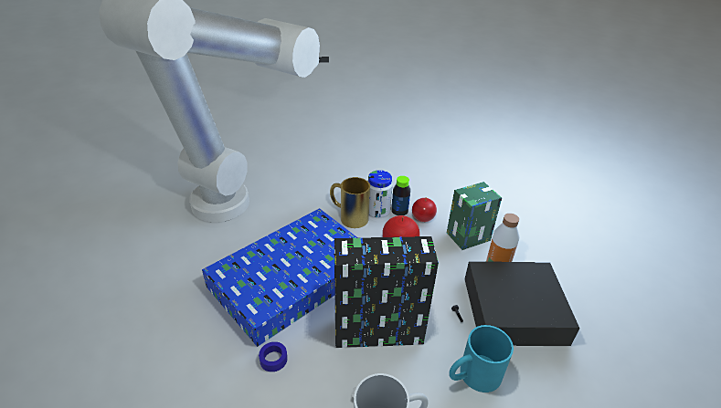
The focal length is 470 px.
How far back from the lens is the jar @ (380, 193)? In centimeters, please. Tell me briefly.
From the viewpoint of this photo, the jar @ (380, 193) is 109.4 centimeters away.

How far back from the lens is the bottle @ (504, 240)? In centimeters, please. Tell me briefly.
From the viewpoint of this photo, the bottle @ (504, 240) is 93.7 centimeters away.

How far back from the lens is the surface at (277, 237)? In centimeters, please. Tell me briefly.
From the viewpoint of this photo, the surface at (277, 237) is 100.6 centimeters away.

